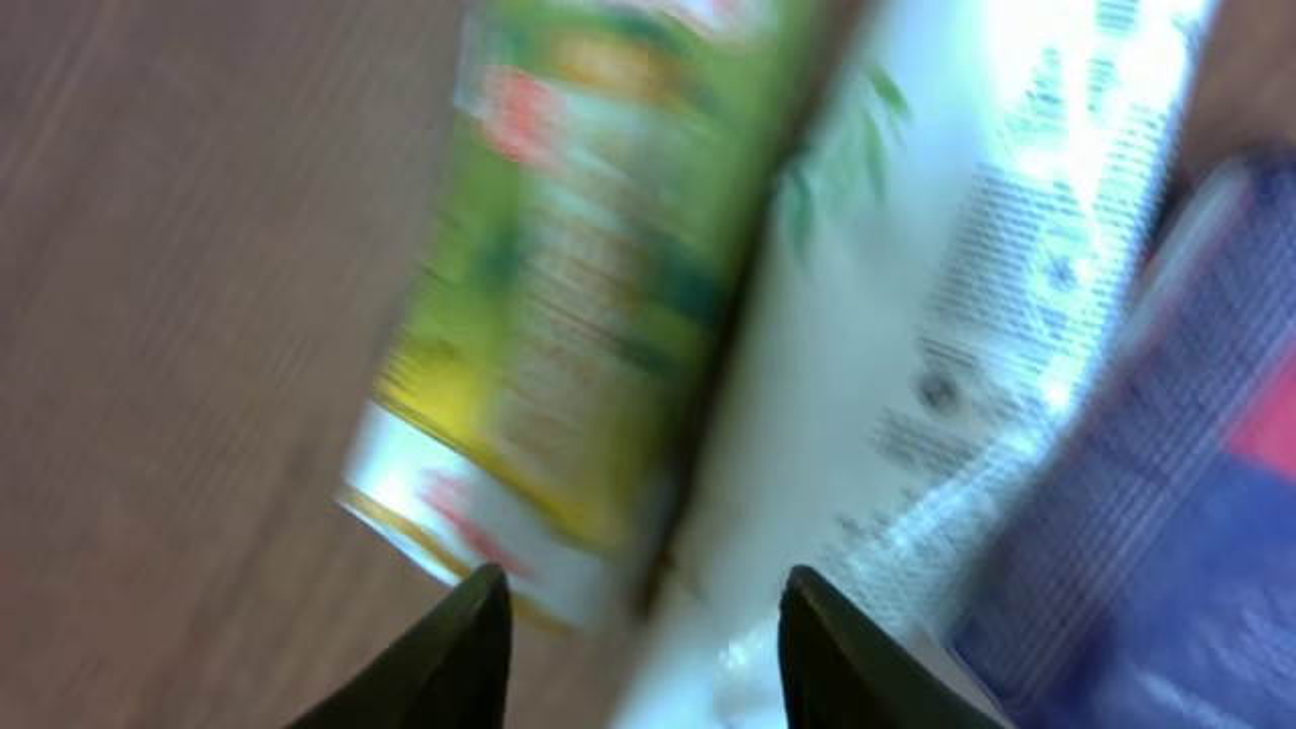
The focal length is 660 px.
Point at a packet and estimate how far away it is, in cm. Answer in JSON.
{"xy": [541, 341], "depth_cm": 13.0}
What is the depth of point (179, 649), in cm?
18.8
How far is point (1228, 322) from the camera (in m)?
0.110
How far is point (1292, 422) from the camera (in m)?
0.105
